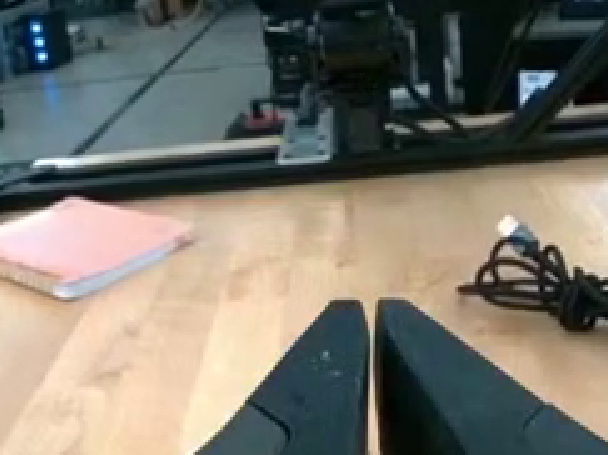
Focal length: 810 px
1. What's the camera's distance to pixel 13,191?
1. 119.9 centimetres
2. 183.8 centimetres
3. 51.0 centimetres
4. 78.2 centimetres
4. 78.2 centimetres
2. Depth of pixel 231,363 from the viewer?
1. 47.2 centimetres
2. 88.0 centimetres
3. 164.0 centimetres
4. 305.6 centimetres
1. 47.2 centimetres
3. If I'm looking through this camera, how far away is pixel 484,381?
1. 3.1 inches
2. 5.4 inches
1. 3.1 inches
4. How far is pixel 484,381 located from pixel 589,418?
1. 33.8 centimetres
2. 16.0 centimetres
1. 33.8 centimetres
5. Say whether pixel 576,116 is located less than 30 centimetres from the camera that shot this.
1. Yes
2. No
2. No
